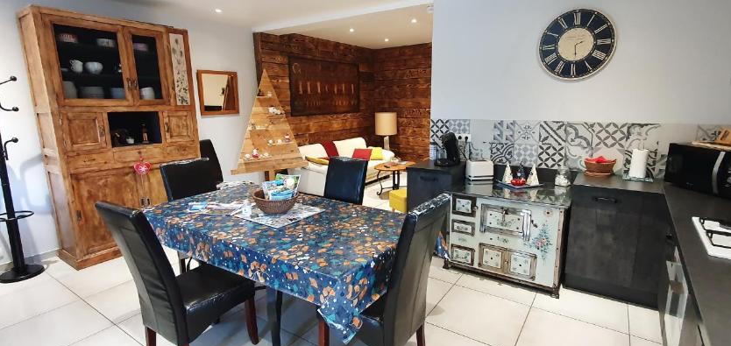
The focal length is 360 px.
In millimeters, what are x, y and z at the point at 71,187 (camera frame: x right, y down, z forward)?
(-2500, 125, 3161)

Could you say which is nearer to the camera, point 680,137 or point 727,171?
point 727,171

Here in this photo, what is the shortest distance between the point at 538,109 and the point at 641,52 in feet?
2.57

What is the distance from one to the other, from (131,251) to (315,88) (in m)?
4.59

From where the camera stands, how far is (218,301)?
1870mm

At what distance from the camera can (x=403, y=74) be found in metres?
6.82

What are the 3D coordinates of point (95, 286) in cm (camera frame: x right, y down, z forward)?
(-213, 90, 293)

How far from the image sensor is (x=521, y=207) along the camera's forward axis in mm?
2550

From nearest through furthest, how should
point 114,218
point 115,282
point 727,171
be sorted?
point 114,218 → point 727,171 → point 115,282

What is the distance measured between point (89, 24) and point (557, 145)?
4103mm

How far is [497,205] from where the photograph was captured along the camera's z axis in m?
2.65

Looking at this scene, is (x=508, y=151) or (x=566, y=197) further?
(x=508, y=151)

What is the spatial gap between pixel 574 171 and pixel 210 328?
2.95 metres

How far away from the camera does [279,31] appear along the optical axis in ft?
16.3

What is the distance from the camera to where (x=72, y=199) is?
3176 mm

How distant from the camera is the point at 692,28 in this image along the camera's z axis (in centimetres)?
238

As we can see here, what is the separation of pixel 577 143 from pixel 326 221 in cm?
217

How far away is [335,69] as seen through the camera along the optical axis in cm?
627

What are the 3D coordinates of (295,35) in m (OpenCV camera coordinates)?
(-1.03, -2.06, 5.39)

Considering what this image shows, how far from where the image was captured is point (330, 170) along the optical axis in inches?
109

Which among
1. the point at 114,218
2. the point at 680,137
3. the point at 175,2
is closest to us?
the point at 114,218

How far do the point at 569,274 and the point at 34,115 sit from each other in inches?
184
